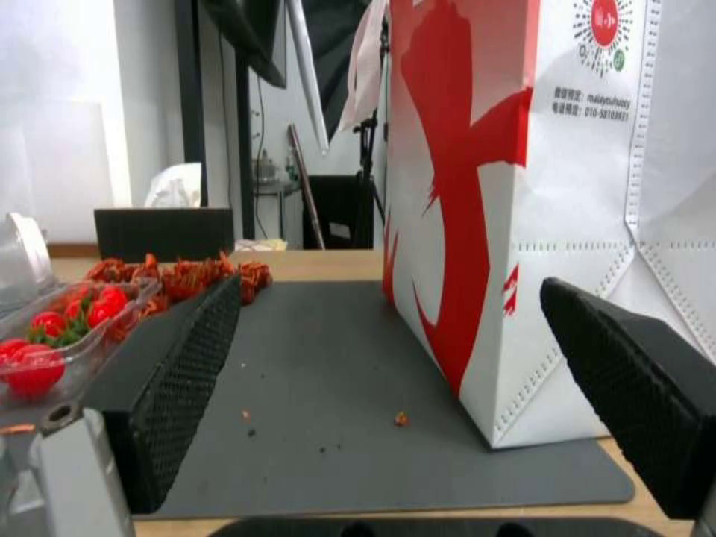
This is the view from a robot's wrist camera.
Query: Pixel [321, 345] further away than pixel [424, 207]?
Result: yes
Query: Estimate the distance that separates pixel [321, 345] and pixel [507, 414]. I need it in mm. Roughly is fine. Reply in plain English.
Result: 199mm or so.
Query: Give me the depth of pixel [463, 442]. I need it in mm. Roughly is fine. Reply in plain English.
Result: Around 221mm.
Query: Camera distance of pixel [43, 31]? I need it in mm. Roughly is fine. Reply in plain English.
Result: Close to 709mm.
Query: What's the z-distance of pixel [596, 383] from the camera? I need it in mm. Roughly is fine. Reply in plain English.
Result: Roughly 94mm.
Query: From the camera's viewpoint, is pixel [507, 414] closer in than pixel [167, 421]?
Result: no
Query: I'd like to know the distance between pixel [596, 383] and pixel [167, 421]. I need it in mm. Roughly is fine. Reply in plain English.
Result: Close to 106mm.
